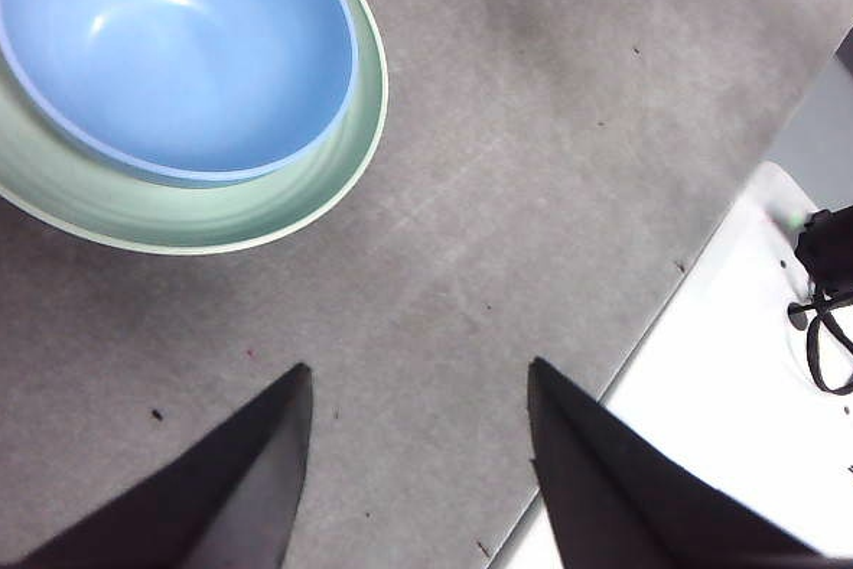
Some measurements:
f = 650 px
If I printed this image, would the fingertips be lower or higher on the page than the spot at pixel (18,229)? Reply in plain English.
The fingertips are lower in the image.
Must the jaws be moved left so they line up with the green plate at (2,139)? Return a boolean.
true
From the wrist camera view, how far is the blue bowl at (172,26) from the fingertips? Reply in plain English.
I'd put it at 10.5 inches.
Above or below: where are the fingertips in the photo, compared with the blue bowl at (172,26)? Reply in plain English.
In the photo, the fingertips are below the blue bowl at (172,26).
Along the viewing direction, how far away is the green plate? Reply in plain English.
Looks like 10.2 inches.
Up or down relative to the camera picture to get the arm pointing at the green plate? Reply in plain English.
Up from the camera's view.
